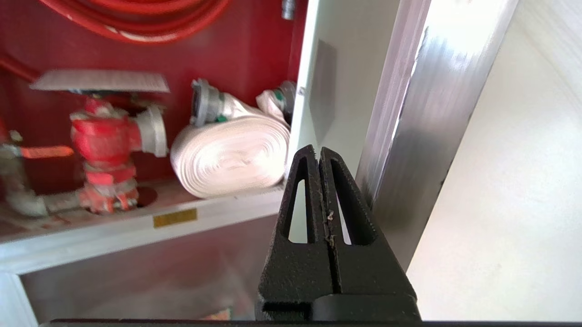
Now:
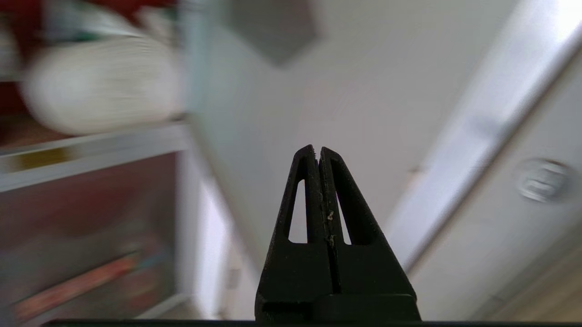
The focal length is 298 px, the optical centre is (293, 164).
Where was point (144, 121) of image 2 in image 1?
[251, 186]
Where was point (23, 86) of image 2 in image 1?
[170, 158]
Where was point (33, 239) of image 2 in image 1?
[155, 286]
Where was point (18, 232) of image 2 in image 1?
[147, 280]
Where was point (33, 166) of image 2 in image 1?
[167, 224]
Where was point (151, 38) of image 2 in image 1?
[266, 118]
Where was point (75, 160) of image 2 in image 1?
[195, 220]
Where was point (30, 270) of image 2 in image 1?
[148, 315]
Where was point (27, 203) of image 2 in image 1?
[157, 255]
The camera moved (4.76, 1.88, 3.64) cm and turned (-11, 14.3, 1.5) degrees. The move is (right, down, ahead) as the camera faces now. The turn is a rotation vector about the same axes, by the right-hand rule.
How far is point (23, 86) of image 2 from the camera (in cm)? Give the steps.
Same point in image 1: (170, 158)
Lens distortion: small
Corrected for the turn = (170, 158) rotated by (11, -14.3, -1.5) degrees = (65, 99)
Disparity in x = 65 - 23 = 42 px
Pixels from centre = 65 - 293 = -228 px
Depth = (focal length * move right - pixels from centre * move ahead) / disparity = (298 * 4.76 - (-228) * 3.64) / 42 = (1418.48 - (-829.92)) / 42 = 2248.4 / 42 = 53.5 cm
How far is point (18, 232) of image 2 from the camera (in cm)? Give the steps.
Same point in image 1: (147, 280)
Lens distortion: small
Corrected for the turn = (147, 280) rotated by (11, -14.3, -1.5) degrees = (56, 237)
Disparity in x = 56 - 18 = 38 px
Pixels from centre = 56 - 293 = -237 px
Depth = (focal length * move right - pixels from centre * move ahead) / disparity = (298 * 4.76 - (-237) * 3.64) / 38 = (1418.48 - (-862.68)) / 38 = 2281.16 / 38 = 60.0 cm
